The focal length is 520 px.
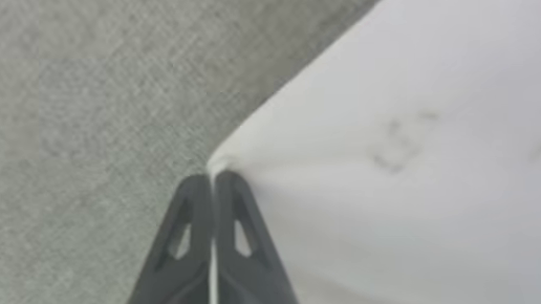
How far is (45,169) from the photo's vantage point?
14.7 centimetres

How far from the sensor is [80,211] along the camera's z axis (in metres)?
0.146

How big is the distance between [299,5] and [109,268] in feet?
0.294

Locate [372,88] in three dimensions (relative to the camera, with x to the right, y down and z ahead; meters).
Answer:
(0.023, -0.014, 0.117)

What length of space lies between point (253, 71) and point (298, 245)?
0.142 feet

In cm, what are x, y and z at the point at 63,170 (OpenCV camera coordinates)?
(-6.0, 0.5, 14.6)

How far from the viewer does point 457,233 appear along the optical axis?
0.114 m

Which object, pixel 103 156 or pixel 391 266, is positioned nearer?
pixel 391 266

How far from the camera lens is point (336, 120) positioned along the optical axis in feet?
0.390

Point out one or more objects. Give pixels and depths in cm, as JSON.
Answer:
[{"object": "white sleeve", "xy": [492, 242], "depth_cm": 11.3}]

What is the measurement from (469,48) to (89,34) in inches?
3.80

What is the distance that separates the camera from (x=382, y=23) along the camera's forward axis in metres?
0.116

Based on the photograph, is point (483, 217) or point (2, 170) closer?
point (483, 217)

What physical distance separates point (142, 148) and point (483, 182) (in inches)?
3.33

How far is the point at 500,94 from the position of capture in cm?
11.1

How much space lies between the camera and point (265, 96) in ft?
0.413

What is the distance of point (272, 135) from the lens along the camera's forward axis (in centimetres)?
12.3
